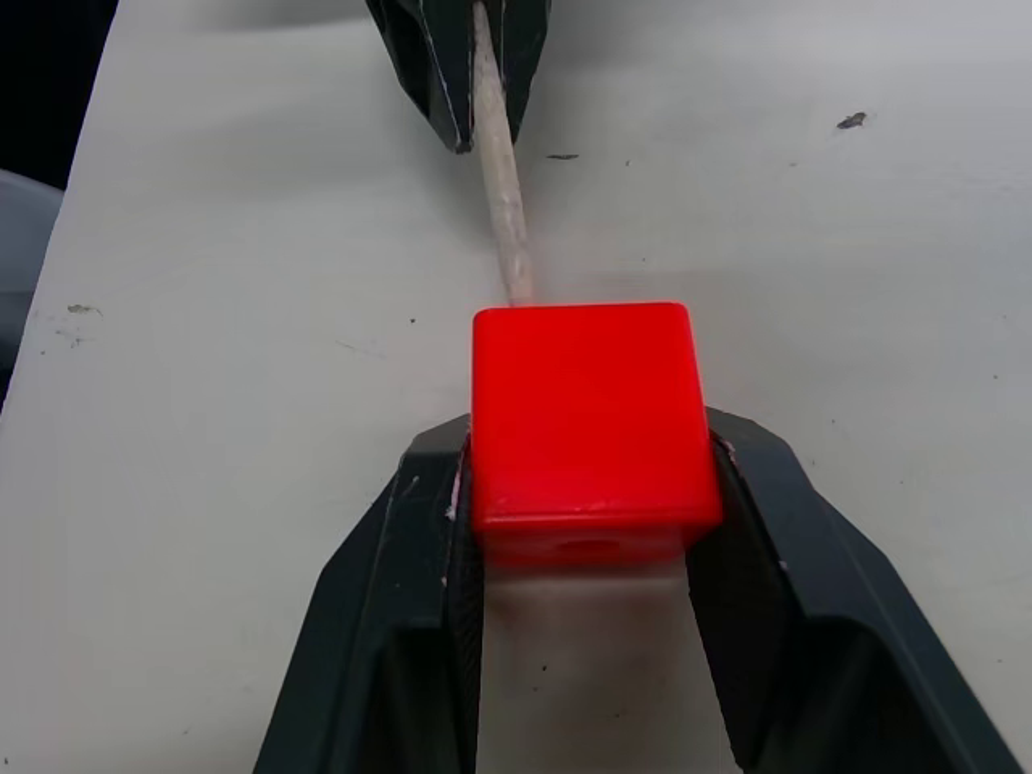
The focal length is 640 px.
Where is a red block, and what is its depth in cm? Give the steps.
Location: (590, 411)
Opposite edges: (471, 439), (706, 429)
Span in pixels = √((706 − 471)² + (439 − 429)²) = 235 px
True span ≈ 2.8 cm
Depth = focal length × true span / span in pixels = 640 × 2.8 / 235 = 7.6 cm
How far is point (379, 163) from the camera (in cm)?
13.2
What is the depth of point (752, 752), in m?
0.07
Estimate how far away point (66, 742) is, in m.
0.09
